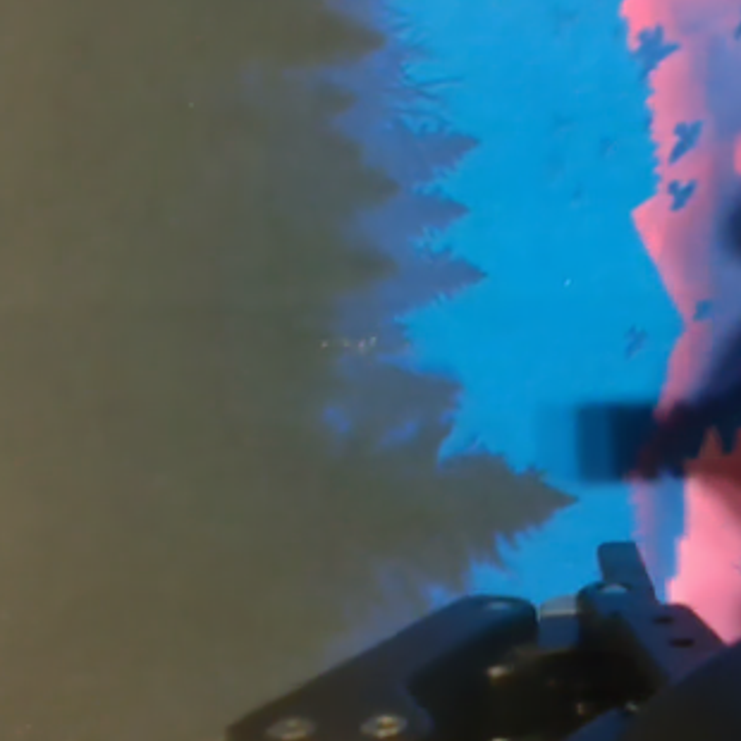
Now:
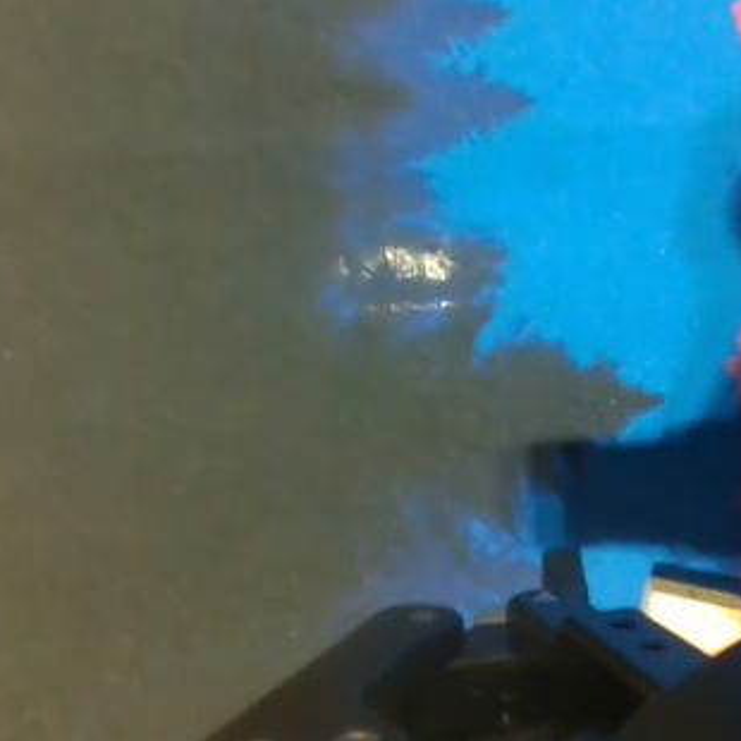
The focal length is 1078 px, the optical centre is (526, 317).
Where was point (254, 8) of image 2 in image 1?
[280, 199]
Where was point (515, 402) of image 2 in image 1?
[465, 498]
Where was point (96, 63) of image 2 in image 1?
[160, 236]
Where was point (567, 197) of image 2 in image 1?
[509, 346]
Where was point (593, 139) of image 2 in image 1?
[529, 305]
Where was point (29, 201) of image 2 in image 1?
[105, 337]
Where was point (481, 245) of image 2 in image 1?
[443, 379]
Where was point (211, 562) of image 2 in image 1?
[231, 613]
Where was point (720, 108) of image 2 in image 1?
[623, 286]
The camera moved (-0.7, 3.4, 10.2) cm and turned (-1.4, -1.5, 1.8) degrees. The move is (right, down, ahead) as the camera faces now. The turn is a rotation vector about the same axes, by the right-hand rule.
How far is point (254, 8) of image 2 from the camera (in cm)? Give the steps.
Same point in image 1: (280, 199)
Lens distortion: small
With the camera's turn undone = (280, 199) rotated by (1.4, 1.5, -1.8) degrees = (305, 180)
Disparity in y = 180 − 8 = 172 px
Pixels from centre = 180 − 317 = -137 px
Depth = (focal length × move down − pixels from centre × move ahead) / disparity = (1078 × 3.4 − (-137) × 10.2) / 172 = (3665.2 − (-1397.4)) / 172 = 5062.6 / 172 = 29.4 cm
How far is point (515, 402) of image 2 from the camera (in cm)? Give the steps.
Same point in image 1: (465, 498)
Lens distortion: small
With the camera's turn undone = (465, 498) rotated by (1.4, 1.5, -1.8) degrees = (499, 472)
Disparity in y = 472 − 402 = 70 px
Pixels from centre = 472 − 317 = 155 px
Depth = (focal length × move down − pixels from centre × move ahead) / disparity = (1078 × 3.4 − 155 × 10.2) / 70 = (3665.2 − 1581) / 70 = 2084.2 / 70 = 29.8 cm
